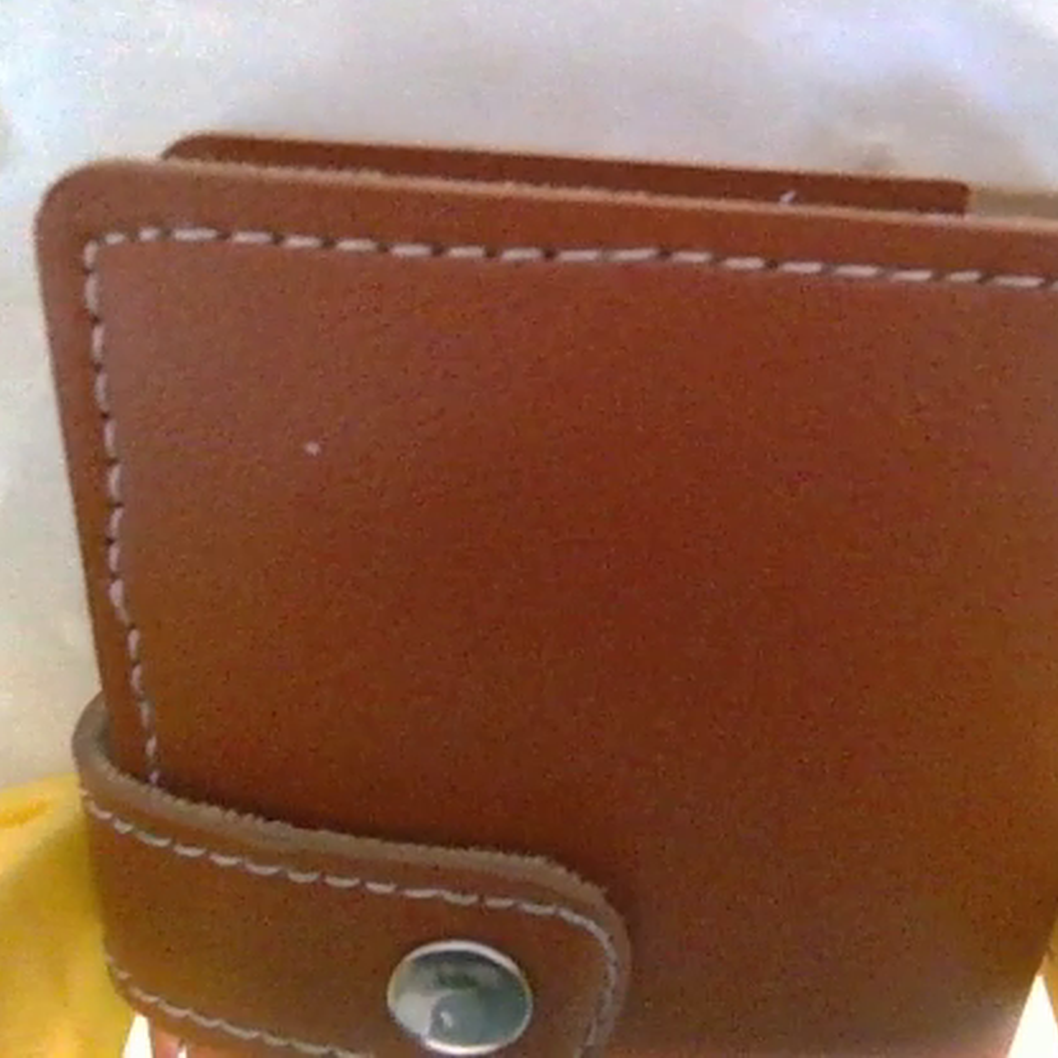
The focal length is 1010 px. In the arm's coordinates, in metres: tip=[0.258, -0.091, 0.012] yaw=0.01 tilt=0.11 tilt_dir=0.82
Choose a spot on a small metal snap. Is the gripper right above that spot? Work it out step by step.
Small metal snap: pixel (460, 995)
Spot straight below the gripper: (596, 820)
Gap right in the picture: about -0.011 m
Gap up in the picture: about 0.007 m (measured in the arm's xy plane; from this camera angle, the point appears below the landing spot)
Picture right, in the arm's axes = (cos(yaw), sin(yaw)) = (cos(0.01), sin(0.01)) = (1.000, 0.010)
Picture up, in the arm's axes = (-sin(yaw), cos(yaw)) = (-0.010, 1.000)
Move = gap right * picture right + gap up * picture up = -0.011 * (1.000, 0.010) + 0.007 * (-0.010, 1.000) = (-0.011, 0.007) m
Goal = tip + move = (0.258, -0.091) + (-0.011, 0.007) = (0.247, -0.084) m
Length of the move = sqrt((-0.011)^2 + 0.007^2) = 0.013 m
Lined up (within 0.02 m)? 0.013 < 0.02, so yes
